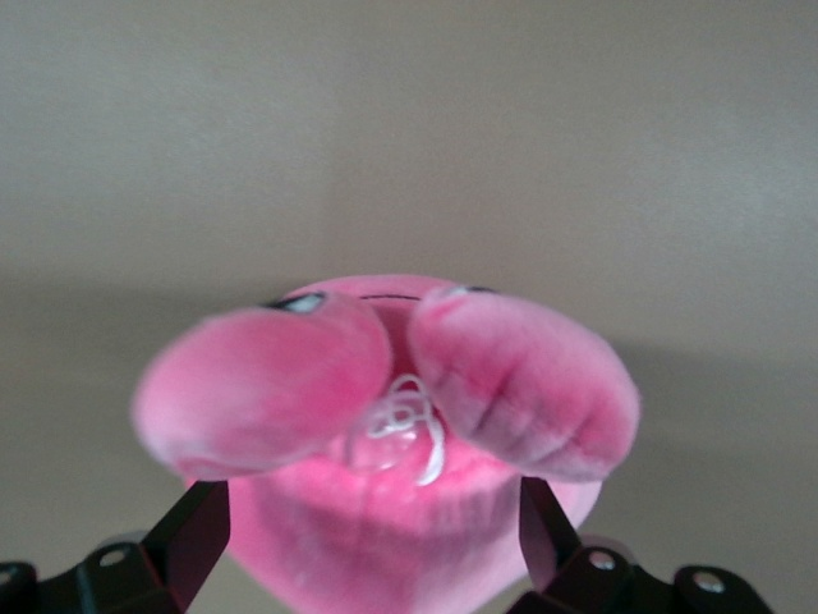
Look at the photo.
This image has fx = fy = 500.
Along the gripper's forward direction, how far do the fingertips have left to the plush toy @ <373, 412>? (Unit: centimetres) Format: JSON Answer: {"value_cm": 3.5}
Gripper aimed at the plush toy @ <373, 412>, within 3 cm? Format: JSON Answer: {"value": true}
